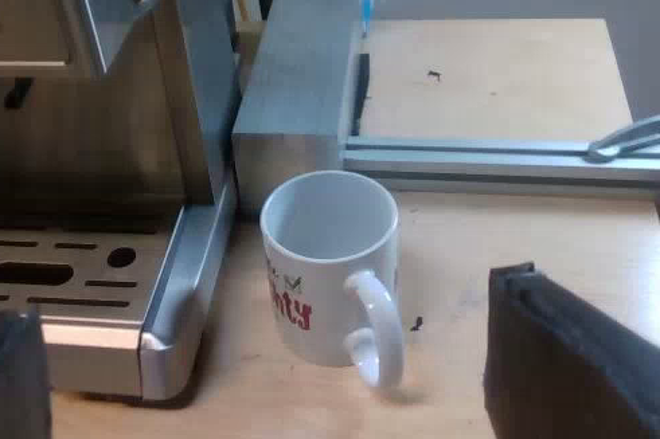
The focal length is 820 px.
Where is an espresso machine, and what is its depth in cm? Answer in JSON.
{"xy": [39, 177], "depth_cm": 58.3}
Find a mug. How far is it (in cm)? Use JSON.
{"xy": [330, 220], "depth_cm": 53.4}
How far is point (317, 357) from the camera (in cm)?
51.0
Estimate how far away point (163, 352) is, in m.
0.48
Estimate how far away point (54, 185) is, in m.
0.58
